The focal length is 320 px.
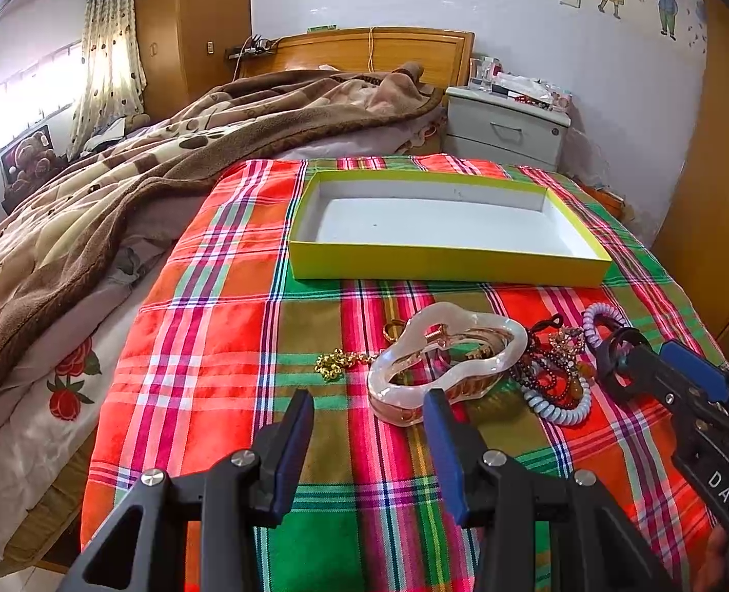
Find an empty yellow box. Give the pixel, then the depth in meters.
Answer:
[443, 265], 0.227 meters

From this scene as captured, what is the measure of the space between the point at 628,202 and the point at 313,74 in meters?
1.515

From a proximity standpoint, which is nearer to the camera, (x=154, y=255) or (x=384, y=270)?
(x=384, y=270)

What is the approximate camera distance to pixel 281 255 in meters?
0.265

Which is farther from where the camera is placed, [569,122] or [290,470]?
[569,122]

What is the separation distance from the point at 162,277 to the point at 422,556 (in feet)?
0.930

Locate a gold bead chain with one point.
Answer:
(338, 362)

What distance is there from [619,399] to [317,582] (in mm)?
210

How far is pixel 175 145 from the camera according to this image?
2.235 ft

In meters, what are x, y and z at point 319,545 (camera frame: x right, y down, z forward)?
(-0.021, 0.111, 0.107)

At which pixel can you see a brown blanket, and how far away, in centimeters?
(115, 184), 55.5 centimeters

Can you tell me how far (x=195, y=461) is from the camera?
13.3cm

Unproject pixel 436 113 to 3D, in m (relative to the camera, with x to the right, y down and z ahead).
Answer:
(0.239, -0.615, 0.913)

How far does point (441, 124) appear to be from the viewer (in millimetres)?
927

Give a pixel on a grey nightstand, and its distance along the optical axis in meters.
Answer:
(505, 127), 0.812 meters

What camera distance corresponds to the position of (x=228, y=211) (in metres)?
0.319

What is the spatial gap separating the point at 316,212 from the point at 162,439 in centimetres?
24.9

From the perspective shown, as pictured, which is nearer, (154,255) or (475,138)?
(154,255)

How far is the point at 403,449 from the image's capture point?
0.478ft

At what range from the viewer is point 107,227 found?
0.359 metres

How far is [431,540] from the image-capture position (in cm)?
10.9

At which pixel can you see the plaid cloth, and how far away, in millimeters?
(269,322), 206 millimeters
